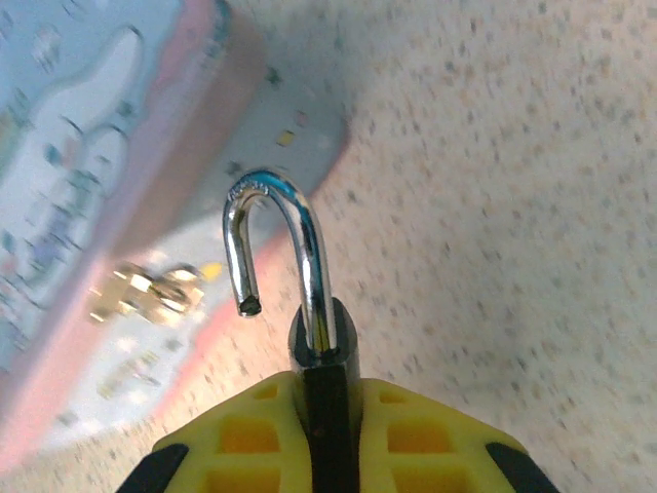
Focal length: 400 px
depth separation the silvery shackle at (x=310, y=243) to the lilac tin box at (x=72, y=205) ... 51 millimetres
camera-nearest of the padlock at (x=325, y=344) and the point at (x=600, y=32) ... the padlock at (x=325, y=344)
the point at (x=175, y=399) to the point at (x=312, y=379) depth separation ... 125 millimetres
